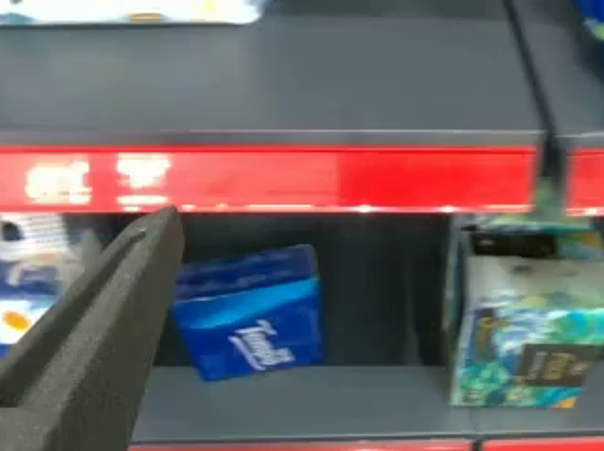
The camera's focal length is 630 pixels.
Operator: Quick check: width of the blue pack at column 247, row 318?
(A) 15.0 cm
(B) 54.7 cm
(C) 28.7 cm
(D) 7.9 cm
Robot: (A) 15.0 cm
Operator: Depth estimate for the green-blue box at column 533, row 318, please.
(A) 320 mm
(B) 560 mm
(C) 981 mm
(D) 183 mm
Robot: (B) 560 mm
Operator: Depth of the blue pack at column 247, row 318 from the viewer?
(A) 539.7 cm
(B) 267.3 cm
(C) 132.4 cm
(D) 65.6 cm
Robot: (D) 65.6 cm
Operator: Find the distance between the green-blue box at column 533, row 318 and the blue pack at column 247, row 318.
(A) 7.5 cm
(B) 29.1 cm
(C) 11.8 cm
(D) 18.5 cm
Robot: (B) 29.1 cm
